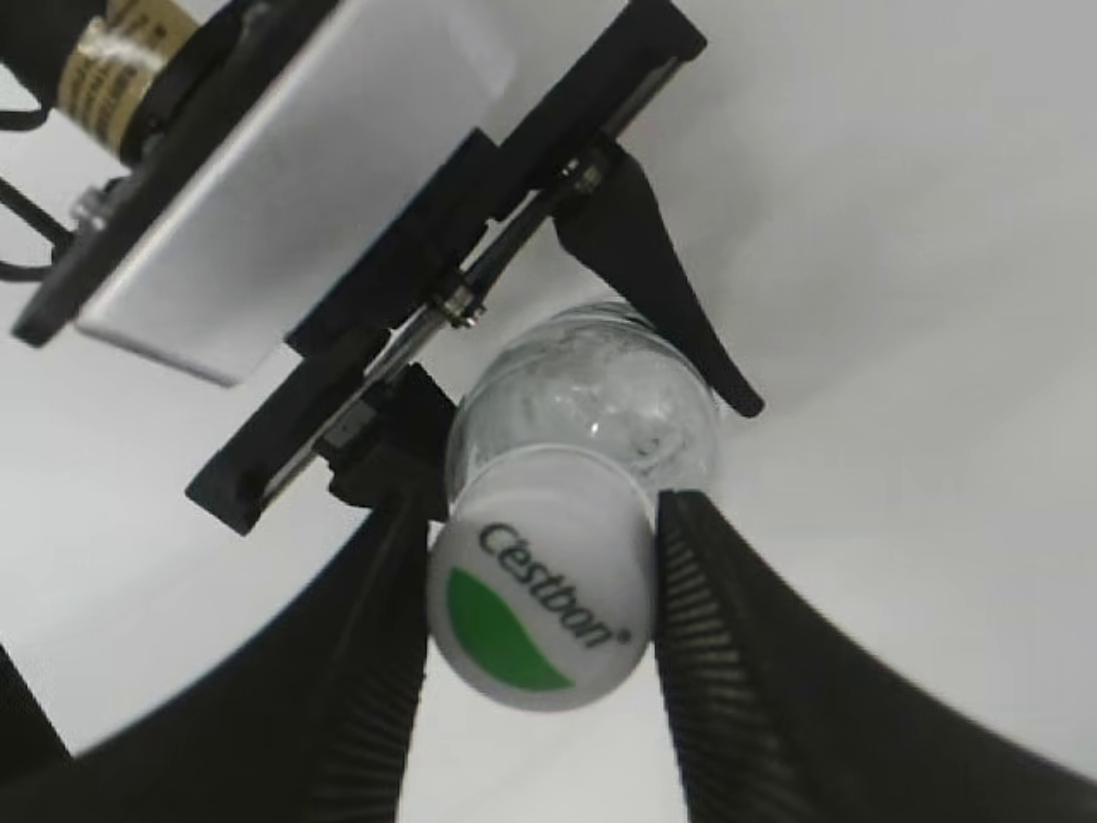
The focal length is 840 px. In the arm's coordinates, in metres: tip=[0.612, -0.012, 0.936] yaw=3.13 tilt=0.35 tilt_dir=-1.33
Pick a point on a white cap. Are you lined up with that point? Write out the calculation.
White cap: pixel (540, 600)
Where the gripper would land: (544, 557)
Error right in the image ≈ 0.000 m
Error up in the image ≈ -0.005 m
Image right, in the arm's axes = (cos(yaw), sin(yaw)) = (cos(3.13), sin(3.13)) = (-1.000, 0.012)
Image up, in the arm's axes = (-sin(yaw), cos(yaw)) = (-0.012, -1.000)
Move = error right × image right + error up × image up = 0.000 × (-1.000, 0.012) + (-0.005) × (-0.012, -1.000) = (0.000, 0.005) m
Target = tip + move = (0.612, -0.012) + (0.000, 0.005) = (0.612, -0.007) m
Distance to move = √(0.000² + 0.005²) = 0.005 m
Lined up (within 0.02 m)? 0.005 < 0.02, so yes
